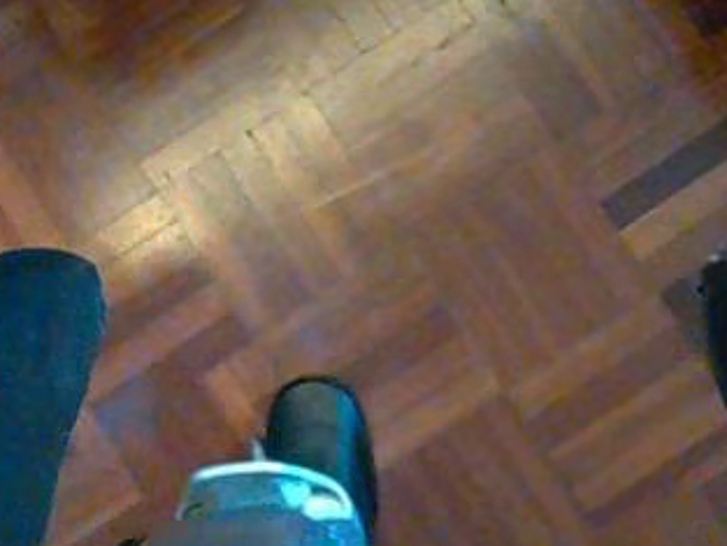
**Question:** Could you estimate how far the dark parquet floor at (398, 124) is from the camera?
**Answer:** Around 24.4 in.

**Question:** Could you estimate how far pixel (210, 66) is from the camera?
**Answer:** Around 24.5 in.

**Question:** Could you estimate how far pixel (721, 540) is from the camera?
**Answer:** Around 24.1 in.

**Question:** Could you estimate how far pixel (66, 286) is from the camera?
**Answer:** Around 3.6 in.

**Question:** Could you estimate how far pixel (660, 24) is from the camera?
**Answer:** Around 23.9 in.

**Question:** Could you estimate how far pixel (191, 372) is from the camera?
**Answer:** Around 24.5 in.

